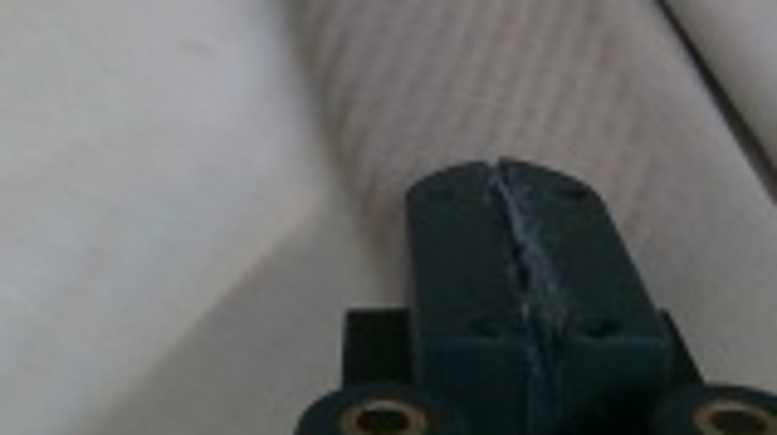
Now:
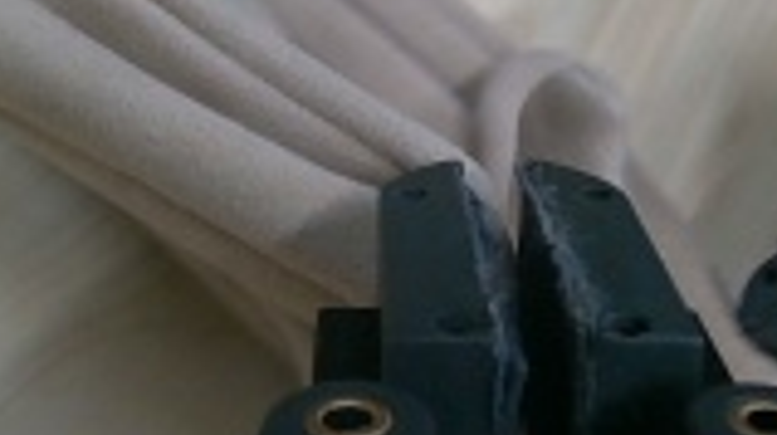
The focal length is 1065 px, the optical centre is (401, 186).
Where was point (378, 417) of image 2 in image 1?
on the gripper
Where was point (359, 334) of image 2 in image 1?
on the gripper
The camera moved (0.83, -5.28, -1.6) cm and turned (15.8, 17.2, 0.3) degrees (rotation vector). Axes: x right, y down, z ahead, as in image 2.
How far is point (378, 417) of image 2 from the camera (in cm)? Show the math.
In image 1: it moves with the camera, so can't triangulate
Estimated depth ≈ 7.0 cm
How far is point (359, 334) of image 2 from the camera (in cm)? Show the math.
In image 1: it moves with the camera, so can't triangulate
Estimated depth ≈ 9.0 cm
